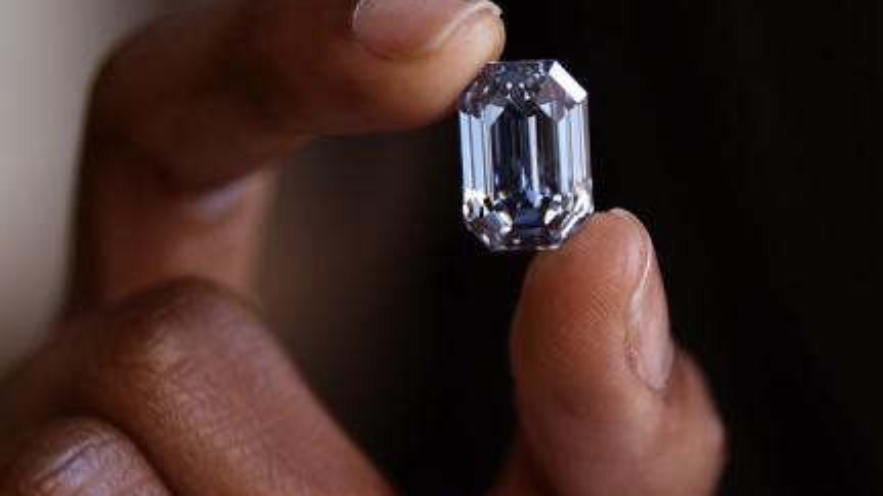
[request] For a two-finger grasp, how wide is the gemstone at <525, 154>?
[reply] ~0.5 inches
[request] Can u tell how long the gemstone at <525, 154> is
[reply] ~0.7 inches
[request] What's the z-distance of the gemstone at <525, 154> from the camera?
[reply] ~10.7 inches
